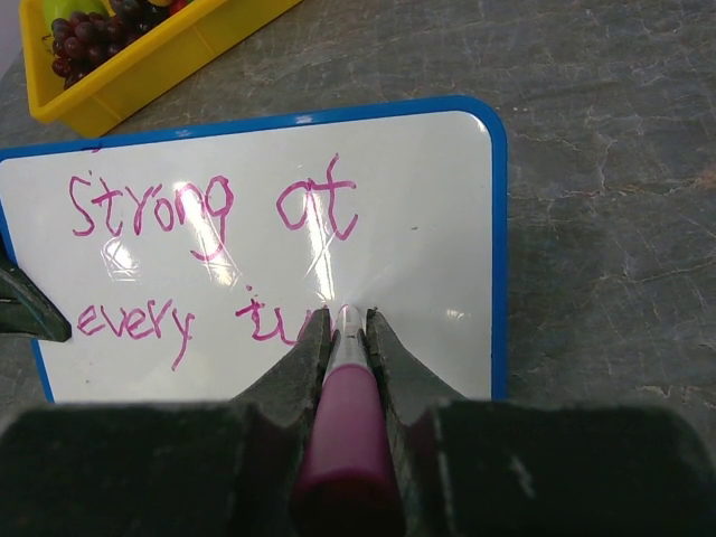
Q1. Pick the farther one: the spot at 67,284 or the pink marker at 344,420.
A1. the spot at 67,284

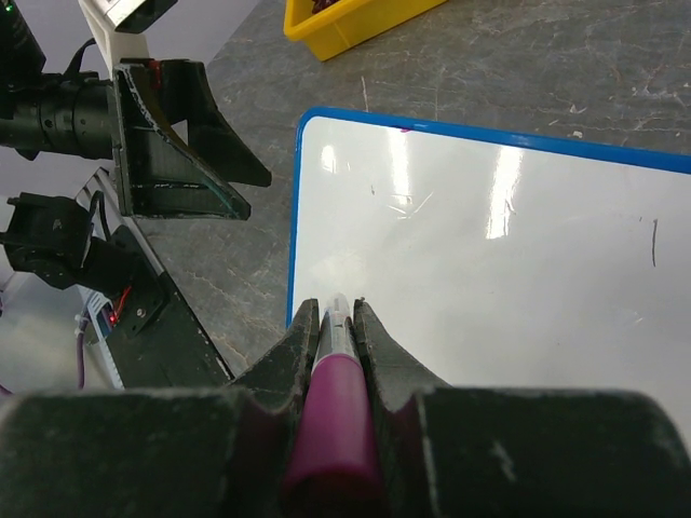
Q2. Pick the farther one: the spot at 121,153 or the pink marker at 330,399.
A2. the spot at 121,153

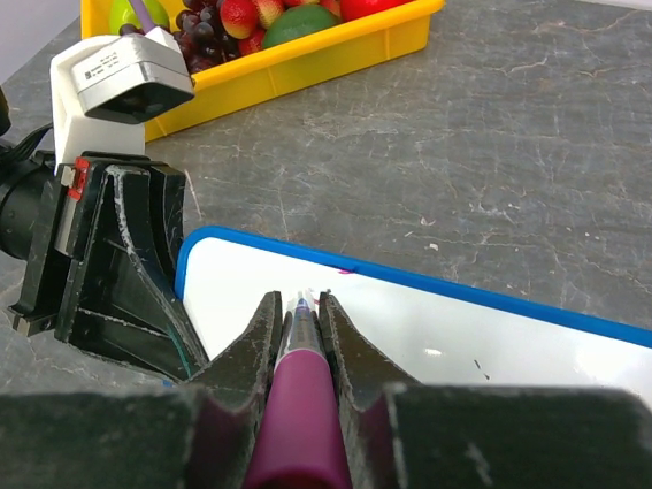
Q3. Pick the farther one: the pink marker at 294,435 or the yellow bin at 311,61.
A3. the yellow bin

